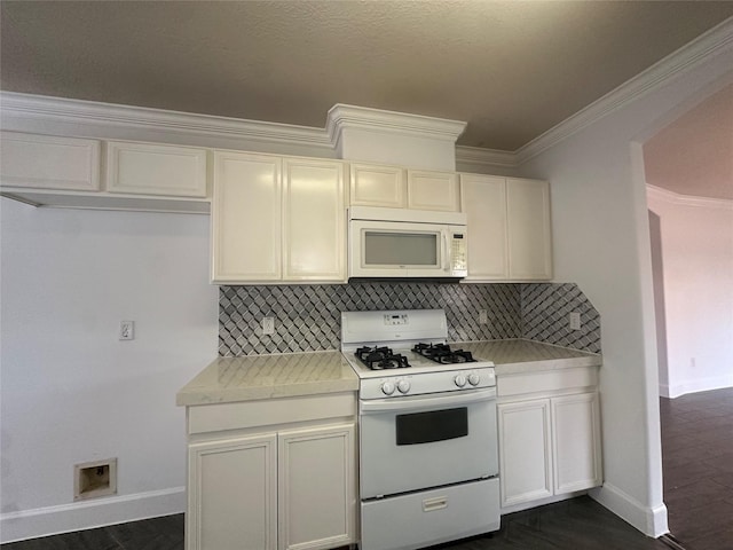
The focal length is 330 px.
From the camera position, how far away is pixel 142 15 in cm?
138

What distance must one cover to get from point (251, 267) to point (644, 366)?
91.1 inches

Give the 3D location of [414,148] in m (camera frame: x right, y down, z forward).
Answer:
(0.33, -0.87, 2.29)

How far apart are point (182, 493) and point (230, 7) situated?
8.70ft

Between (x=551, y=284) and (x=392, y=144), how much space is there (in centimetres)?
159

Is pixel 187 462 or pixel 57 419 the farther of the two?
pixel 57 419

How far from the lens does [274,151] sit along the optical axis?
2.36 meters

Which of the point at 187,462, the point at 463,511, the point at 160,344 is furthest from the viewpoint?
the point at 160,344

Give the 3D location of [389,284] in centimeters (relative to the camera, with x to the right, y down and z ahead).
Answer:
(18, 7, 248)

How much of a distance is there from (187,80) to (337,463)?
217 cm

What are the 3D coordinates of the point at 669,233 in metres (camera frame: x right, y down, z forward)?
(3.85, -0.53, 4.23)

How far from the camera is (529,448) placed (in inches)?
79.0

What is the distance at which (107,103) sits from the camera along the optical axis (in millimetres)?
2012

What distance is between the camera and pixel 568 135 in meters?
2.38

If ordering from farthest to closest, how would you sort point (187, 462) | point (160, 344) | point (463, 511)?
point (160, 344) → point (463, 511) → point (187, 462)

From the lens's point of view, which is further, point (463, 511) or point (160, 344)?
point (160, 344)

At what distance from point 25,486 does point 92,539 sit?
50cm

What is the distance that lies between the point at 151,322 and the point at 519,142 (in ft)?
9.76

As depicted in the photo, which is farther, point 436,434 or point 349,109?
point 349,109

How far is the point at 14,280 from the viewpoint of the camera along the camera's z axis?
1.93 meters

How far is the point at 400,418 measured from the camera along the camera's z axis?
1.71 m

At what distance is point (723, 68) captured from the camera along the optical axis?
1.52 m

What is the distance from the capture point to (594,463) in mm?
2105
